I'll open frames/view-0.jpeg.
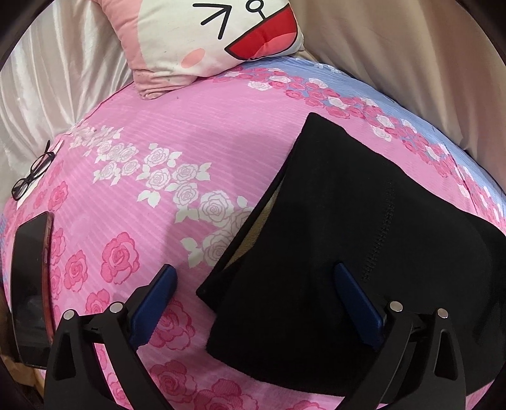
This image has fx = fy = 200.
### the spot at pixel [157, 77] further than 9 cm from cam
yes

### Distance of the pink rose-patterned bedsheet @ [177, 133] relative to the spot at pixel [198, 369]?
roughly 21.2 cm

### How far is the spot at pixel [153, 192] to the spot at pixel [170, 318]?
roughly 9.8 cm

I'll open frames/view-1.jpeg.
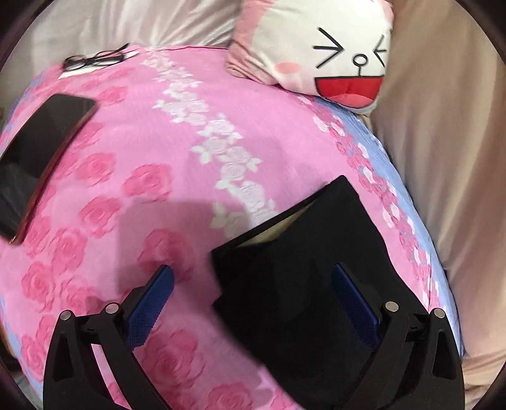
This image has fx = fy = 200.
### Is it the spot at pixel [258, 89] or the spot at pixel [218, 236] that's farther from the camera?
the spot at pixel [258, 89]

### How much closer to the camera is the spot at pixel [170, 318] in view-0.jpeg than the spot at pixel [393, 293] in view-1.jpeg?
6.4 cm

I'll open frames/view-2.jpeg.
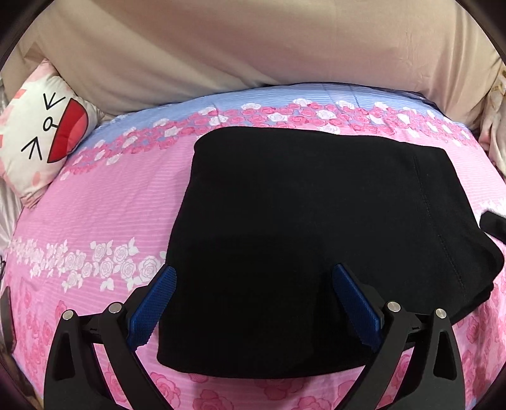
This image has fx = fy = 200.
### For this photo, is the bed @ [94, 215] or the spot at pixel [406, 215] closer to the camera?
the spot at pixel [406, 215]

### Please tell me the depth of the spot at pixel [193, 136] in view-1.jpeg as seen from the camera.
roughly 16.7 cm

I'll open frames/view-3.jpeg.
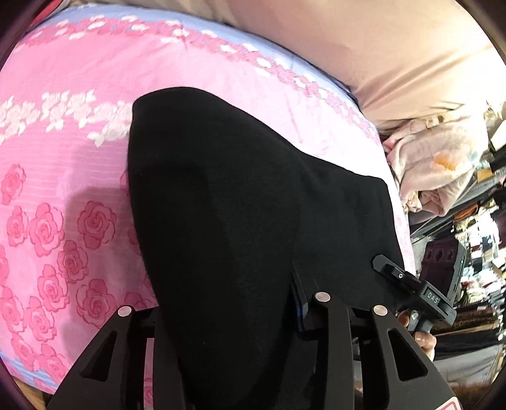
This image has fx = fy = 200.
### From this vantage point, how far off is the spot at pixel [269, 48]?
roughly 37.3 cm

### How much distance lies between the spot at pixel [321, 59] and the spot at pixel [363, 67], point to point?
roughly 12.9 cm

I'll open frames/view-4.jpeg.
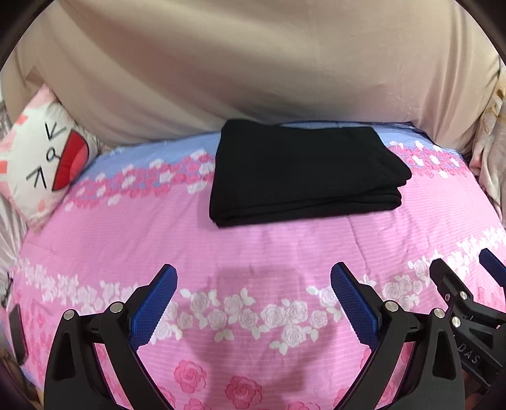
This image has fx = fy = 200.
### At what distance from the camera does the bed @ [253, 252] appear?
roughly 23.0 cm

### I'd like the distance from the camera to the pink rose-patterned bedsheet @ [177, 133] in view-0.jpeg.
roughly 18.6 cm

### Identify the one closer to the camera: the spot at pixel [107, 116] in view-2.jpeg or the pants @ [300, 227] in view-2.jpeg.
the pants @ [300, 227] in view-2.jpeg

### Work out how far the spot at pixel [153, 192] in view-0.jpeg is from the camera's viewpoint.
roughly 14.3 cm

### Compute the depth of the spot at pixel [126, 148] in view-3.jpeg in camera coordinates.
roughly 13.1 cm

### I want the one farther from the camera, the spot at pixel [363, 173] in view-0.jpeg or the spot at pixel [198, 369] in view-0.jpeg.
the spot at pixel [363, 173] in view-0.jpeg

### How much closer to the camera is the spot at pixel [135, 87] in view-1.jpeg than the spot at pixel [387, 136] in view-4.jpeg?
22.3 cm

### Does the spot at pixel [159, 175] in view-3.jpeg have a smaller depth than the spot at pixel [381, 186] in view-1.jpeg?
yes

